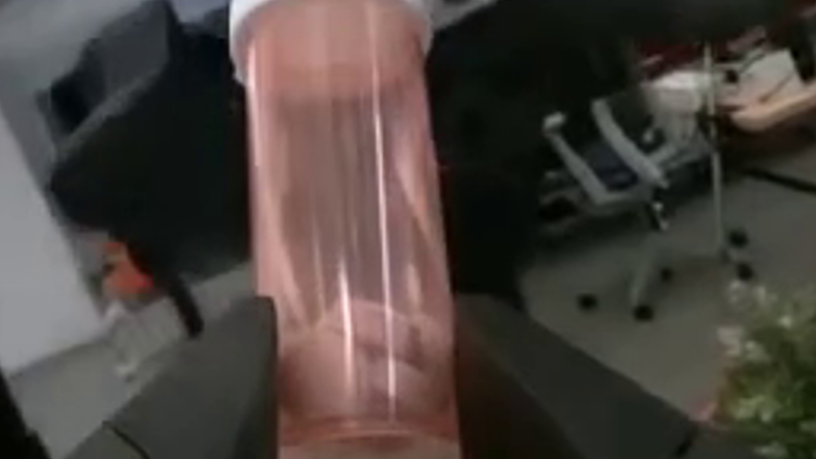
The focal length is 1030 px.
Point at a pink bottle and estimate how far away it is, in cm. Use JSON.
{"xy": [345, 218], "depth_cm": 10.9}
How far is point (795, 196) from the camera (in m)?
3.82
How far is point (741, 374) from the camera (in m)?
0.60
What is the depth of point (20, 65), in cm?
521.4
